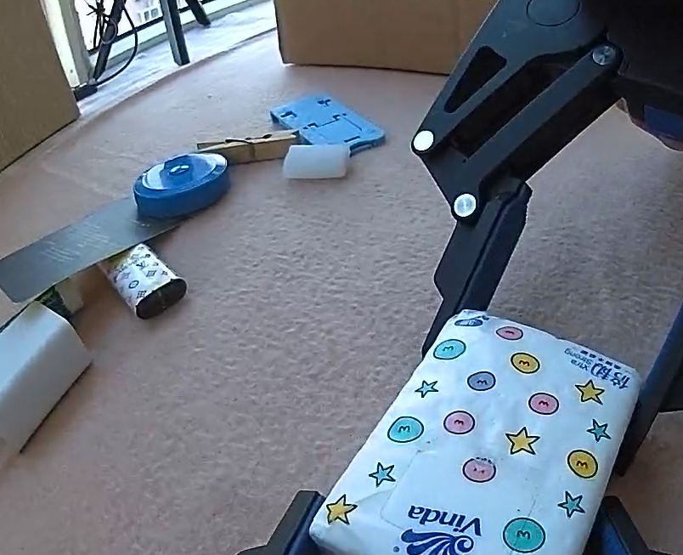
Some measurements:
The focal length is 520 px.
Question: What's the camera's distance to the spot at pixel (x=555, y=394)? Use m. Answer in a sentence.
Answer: The estimated depth of the spot at pixel (x=555, y=394) from the camera is 0.108 metres.

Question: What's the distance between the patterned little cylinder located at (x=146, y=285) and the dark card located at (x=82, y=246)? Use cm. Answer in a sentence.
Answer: From the patterned little cylinder located at (x=146, y=285) to the dark card located at (x=82, y=246) it is 4.8 centimetres.

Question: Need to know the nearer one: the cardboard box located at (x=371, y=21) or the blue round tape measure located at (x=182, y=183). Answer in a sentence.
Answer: The cardboard box located at (x=371, y=21) and the blue round tape measure located at (x=182, y=183) differ in depth, and the closer of them is the blue round tape measure.

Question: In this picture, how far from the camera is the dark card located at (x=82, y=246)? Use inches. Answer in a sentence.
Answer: The dark card located at (x=82, y=246) is at a depth of 8.6 inches.

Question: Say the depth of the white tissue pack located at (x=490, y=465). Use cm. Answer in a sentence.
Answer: The distance from the camera to the white tissue pack located at (x=490, y=465) is 9.7 centimetres.

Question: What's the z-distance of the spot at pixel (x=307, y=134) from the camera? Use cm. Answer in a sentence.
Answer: The distance between the lens and the spot at pixel (x=307, y=134) is 28.8 centimetres.

